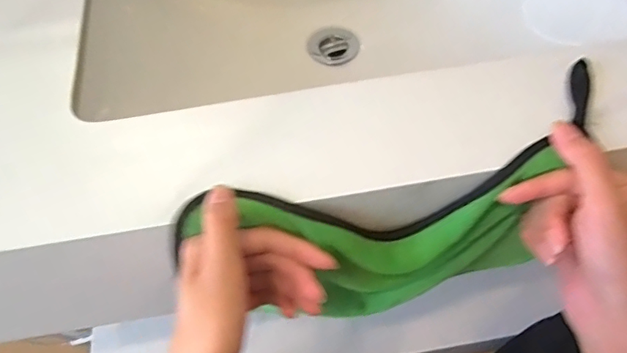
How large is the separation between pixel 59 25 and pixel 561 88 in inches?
15.14

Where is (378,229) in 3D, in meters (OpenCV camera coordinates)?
(0.042, 0.034, 0.338)

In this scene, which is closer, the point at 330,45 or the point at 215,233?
the point at 215,233

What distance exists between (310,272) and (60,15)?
303 mm

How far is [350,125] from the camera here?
0.349 metres

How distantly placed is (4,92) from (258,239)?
0.234 meters

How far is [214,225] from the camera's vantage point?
30.5cm

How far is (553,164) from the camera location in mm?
322

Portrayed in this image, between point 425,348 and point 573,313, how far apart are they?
44.1 cm

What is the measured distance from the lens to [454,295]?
73.3 cm

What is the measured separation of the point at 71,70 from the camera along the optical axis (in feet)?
1.329

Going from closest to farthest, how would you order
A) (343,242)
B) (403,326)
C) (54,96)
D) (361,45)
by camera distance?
1. (343,242)
2. (54,96)
3. (361,45)
4. (403,326)

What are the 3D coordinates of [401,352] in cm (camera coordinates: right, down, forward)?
(12.5, 25.0, 74.4)

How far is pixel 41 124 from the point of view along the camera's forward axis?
37.6 centimetres

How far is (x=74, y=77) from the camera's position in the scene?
0.402 metres

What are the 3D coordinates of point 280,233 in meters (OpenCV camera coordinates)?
(-0.020, 0.035, 0.322)

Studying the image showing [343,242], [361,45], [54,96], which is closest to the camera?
[343,242]

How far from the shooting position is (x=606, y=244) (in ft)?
0.991

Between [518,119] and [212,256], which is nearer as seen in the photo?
[212,256]

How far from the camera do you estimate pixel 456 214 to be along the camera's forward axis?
33.6 cm

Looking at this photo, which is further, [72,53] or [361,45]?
[361,45]

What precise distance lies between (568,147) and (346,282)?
0.176 metres

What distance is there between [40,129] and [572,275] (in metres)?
0.367
